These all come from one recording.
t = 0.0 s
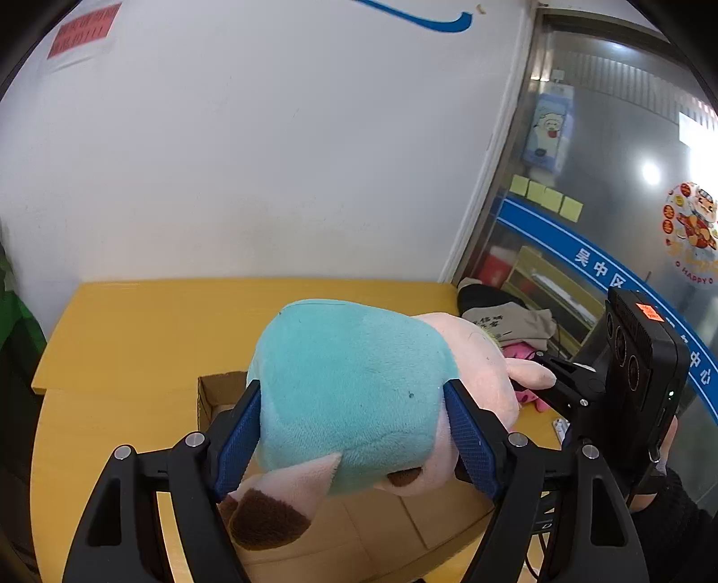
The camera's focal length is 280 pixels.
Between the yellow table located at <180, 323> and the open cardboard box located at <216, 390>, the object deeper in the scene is the yellow table.
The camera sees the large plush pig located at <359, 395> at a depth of 9 cm.
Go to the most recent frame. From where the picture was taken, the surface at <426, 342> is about 11 cm away.
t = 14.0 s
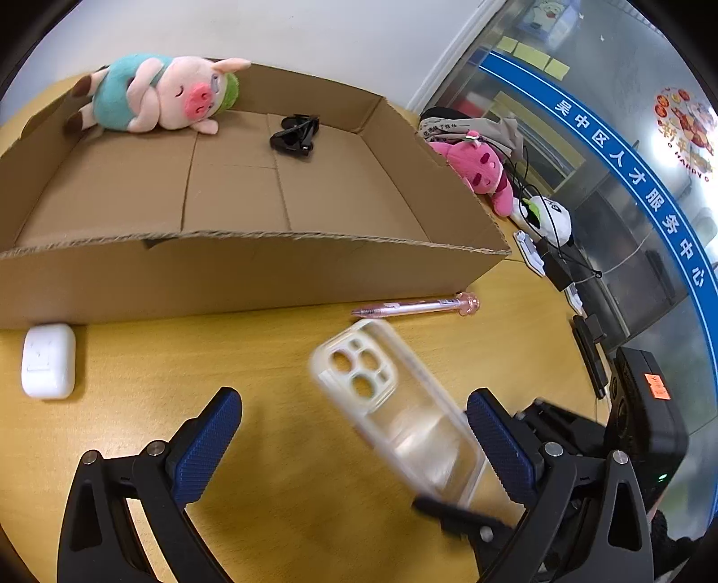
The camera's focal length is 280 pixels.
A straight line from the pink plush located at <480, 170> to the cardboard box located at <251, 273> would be 52 cm long.
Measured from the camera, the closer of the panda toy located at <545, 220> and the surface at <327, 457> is the surface at <327, 457>.
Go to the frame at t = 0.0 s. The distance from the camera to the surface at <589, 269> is 65 cm.
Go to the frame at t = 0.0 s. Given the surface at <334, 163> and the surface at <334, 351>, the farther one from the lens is the surface at <334, 163>.
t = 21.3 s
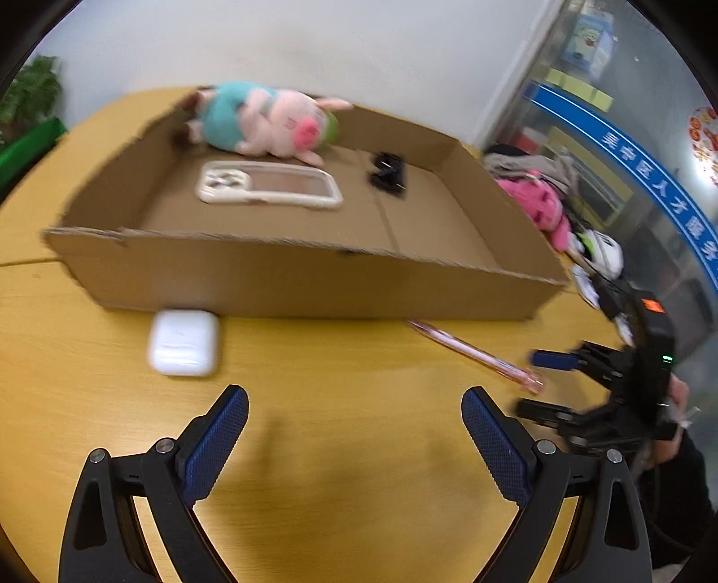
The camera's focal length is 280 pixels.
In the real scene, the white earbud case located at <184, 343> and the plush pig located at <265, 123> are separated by 26 cm, point to point.
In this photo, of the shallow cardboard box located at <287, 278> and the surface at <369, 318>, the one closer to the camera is the shallow cardboard box located at <287, 278>.
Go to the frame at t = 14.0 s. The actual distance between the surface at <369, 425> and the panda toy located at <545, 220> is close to 64 cm.
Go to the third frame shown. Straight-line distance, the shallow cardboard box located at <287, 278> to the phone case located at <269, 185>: 18 cm.
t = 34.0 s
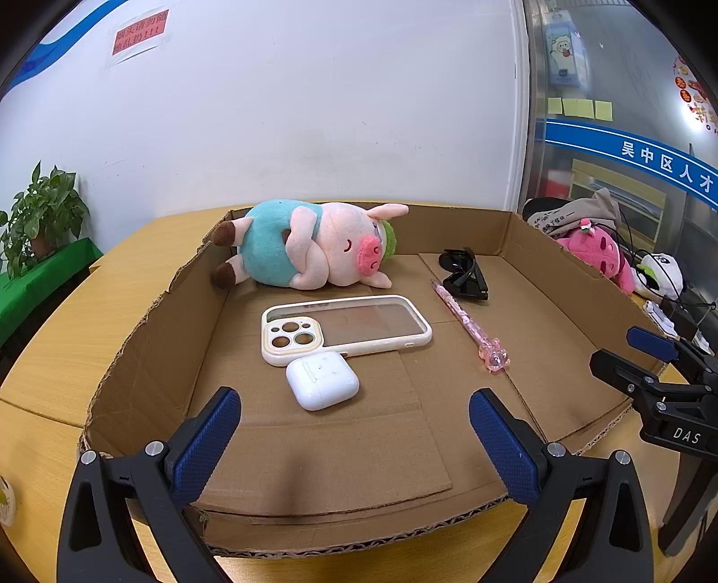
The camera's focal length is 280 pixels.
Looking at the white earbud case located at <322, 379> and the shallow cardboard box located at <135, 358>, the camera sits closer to the shallow cardboard box.
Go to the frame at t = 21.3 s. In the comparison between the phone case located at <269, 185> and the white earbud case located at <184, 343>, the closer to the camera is the white earbud case.
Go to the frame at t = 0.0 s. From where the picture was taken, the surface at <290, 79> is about 47 cm away.
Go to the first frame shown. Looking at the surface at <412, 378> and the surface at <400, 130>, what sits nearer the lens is the surface at <412, 378>.
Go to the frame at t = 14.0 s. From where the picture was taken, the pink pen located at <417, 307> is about 22 cm away.
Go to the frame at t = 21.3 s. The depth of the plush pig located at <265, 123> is 26 cm.
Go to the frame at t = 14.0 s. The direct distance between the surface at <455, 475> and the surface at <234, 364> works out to 17 cm.
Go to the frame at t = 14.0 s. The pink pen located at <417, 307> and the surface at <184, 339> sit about 18 cm from each other.
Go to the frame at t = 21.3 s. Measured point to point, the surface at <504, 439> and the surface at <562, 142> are 112 cm apart.
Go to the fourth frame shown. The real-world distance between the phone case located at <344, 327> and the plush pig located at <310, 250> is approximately 8 cm.
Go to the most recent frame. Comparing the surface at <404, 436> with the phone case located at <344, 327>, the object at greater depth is the phone case located at <344, 327>.
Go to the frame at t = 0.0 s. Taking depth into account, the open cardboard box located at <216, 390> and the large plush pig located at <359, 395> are 36 cm apart.
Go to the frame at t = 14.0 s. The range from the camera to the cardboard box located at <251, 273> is 12 cm.
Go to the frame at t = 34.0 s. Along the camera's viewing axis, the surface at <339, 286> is 32 cm out.
